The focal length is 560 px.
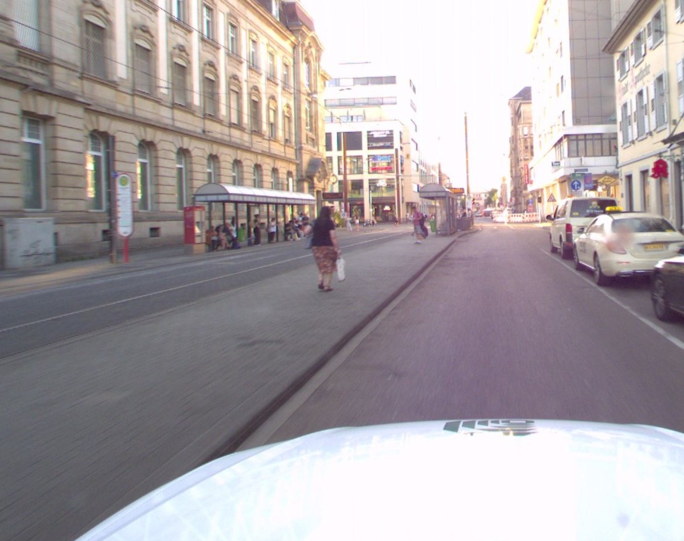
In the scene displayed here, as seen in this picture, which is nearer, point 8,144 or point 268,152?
point 8,144

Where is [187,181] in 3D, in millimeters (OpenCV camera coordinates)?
(-8251, -5174, 34647)

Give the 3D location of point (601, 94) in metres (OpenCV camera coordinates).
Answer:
(20.72, -13.86, 40.03)

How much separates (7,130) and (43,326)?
1483cm

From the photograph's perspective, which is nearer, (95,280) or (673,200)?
(95,280)

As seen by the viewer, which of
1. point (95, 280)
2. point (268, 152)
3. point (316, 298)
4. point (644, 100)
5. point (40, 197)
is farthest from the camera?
point (268, 152)

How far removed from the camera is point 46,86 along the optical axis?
23.0m

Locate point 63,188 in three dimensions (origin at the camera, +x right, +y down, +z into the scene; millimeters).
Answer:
(-10070, -3278, 24373)

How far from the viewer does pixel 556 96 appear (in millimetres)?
49194

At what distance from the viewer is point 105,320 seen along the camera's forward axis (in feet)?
31.0

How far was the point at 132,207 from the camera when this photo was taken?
21681mm

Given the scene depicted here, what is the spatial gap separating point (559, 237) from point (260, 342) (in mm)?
13352

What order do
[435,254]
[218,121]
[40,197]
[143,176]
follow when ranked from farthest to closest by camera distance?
[218,121] > [143,176] > [40,197] > [435,254]

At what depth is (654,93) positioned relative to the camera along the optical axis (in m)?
20.2

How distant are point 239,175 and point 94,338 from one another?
34.6 m

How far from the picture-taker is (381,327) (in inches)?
304

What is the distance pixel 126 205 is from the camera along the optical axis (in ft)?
71.1

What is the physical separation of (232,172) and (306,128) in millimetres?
14935

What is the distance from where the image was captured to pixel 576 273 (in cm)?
1233

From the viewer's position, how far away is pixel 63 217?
24.3 m

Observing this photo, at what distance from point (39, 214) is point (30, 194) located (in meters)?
1.28

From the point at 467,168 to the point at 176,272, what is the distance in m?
48.7

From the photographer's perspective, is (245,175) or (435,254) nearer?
(435,254)
